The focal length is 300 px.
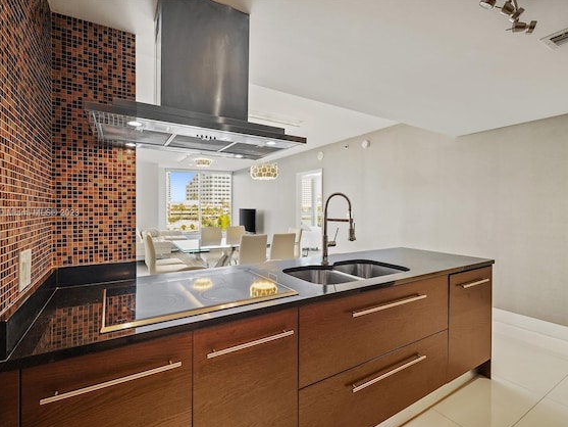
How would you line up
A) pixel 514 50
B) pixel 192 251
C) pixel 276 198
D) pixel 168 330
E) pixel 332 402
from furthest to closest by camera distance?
pixel 276 198, pixel 192 251, pixel 514 50, pixel 332 402, pixel 168 330

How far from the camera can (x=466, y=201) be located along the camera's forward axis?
3792 millimetres

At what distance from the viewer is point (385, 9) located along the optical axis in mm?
1495

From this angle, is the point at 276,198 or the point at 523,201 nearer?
the point at 523,201

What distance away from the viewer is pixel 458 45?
1.78 m

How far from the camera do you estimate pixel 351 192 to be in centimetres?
540

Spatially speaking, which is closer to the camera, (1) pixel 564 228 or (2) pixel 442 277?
(2) pixel 442 277

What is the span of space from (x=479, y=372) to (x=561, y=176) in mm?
2118

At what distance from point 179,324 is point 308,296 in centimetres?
55

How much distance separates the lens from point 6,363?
0.76m

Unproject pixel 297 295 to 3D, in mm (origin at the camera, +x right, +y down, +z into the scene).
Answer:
(56, 361, 1314)

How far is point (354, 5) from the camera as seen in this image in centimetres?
147

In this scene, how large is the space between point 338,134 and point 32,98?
443 cm

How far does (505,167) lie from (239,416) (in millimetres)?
3752

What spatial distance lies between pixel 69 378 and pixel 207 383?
42 centimetres

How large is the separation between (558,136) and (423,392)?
292cm

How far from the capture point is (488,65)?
6.61 ft

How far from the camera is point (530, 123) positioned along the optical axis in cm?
325

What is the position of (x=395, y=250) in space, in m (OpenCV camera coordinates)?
(1.01, 0.34, 2.74)

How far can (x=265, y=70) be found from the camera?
2194 mm

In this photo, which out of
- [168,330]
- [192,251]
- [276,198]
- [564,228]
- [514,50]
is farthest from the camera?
[276,198]

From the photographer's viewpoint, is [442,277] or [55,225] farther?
[442,277]

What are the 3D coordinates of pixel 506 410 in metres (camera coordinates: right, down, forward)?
(1.43, 1.26, 1.96)
